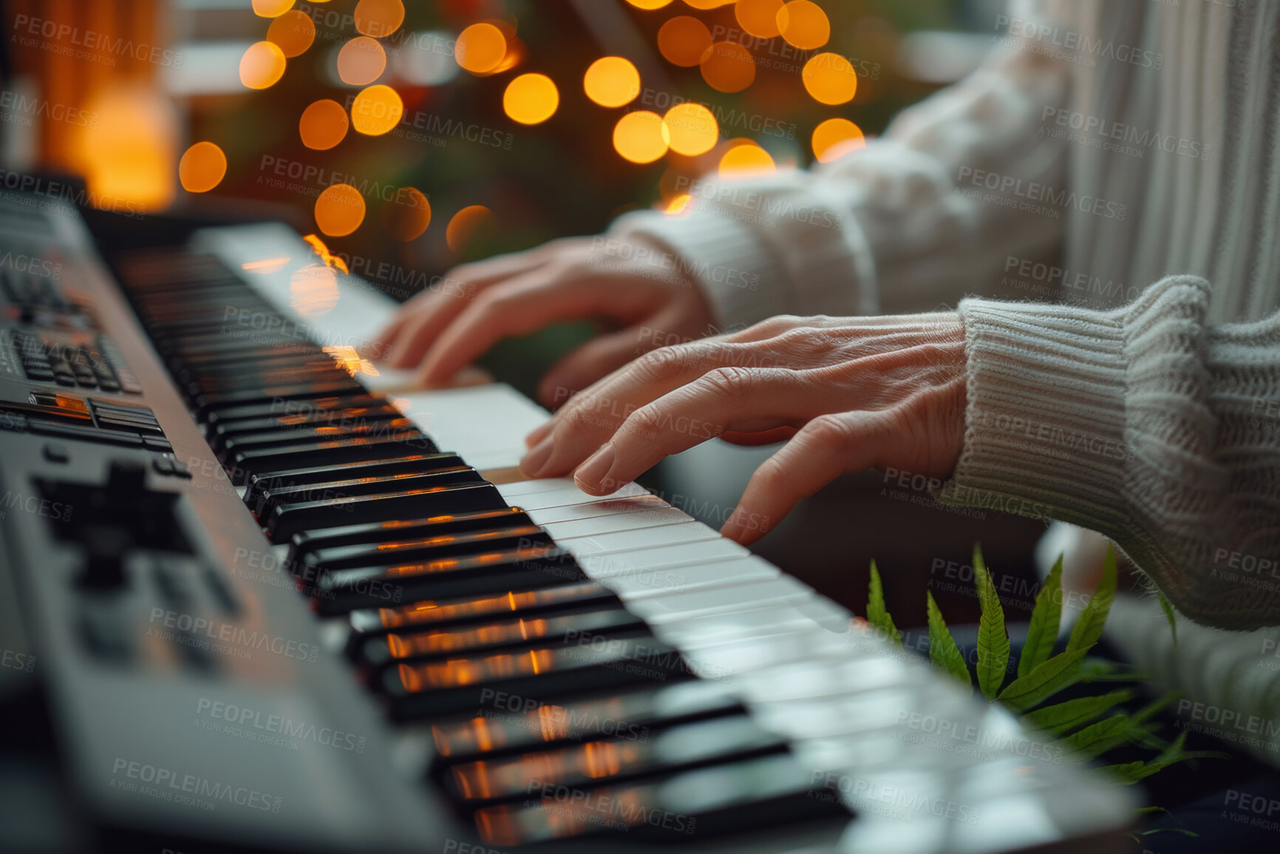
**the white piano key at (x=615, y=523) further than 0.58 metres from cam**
No.

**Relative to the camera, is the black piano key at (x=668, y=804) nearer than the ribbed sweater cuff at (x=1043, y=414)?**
Yes.

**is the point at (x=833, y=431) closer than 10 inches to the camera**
No.

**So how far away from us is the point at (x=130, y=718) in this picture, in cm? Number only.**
30.1

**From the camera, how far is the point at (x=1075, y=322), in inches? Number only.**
18.6

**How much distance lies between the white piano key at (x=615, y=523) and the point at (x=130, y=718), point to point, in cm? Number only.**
17.7

